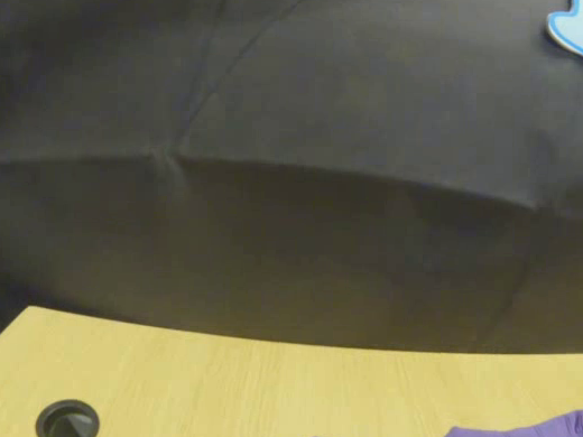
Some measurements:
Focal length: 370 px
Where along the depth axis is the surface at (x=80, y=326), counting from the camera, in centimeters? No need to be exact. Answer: approx. 31 centimeters
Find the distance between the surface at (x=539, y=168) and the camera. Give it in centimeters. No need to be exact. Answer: approx. 26 centimeters
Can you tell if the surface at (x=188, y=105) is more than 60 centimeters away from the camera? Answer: no
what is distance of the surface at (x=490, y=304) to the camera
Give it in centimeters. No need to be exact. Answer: approx. 30 centimeters
